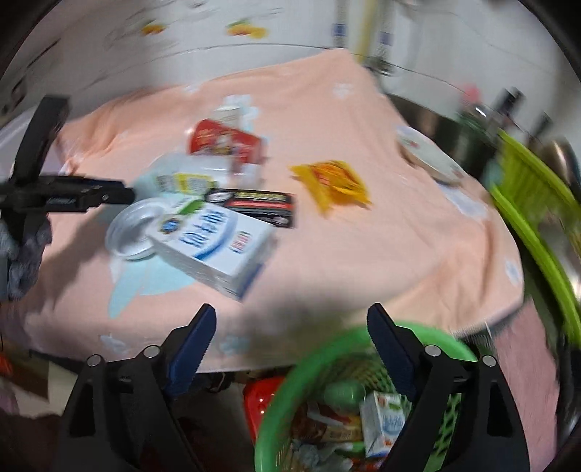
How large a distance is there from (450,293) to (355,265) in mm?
140

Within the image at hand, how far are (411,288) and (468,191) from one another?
325 millimetres

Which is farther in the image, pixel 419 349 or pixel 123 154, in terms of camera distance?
pixel 123 154

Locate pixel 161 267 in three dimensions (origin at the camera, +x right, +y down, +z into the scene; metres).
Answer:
(-0.134, 0.021, 0.206)

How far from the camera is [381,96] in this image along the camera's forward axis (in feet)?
1.573

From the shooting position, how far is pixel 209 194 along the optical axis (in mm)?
259

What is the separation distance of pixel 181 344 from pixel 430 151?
0.618 metres

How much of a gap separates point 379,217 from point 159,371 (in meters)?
0.278

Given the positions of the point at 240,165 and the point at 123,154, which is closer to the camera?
the point at 240,165

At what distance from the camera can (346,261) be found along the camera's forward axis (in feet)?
0.734

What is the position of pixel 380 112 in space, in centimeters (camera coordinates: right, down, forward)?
(21.0, -31.4, 42.1)

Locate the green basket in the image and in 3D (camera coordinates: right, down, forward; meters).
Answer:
(327, 349), at (0.036, 0.098, 0.198)

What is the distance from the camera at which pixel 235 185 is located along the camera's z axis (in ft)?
0.903

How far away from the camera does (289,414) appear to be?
16.2 centimetres

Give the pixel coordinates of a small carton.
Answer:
(385, 425)

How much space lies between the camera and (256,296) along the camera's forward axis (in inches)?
7.71

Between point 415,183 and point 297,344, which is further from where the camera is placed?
point 415,183

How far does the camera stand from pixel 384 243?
24.1cm

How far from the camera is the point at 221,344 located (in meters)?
0.218
